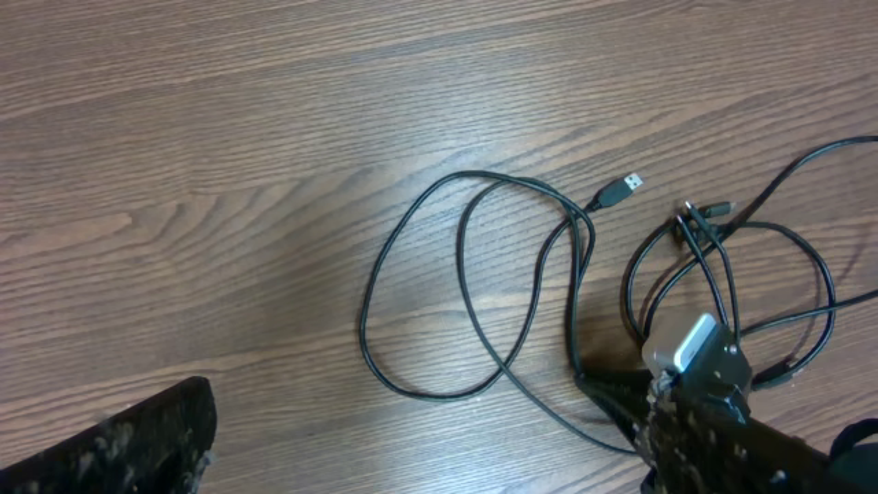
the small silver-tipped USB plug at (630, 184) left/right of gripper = Right.
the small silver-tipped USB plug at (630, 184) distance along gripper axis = 282 millimetres.
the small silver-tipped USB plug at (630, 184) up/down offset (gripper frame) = 42 millimetres down.
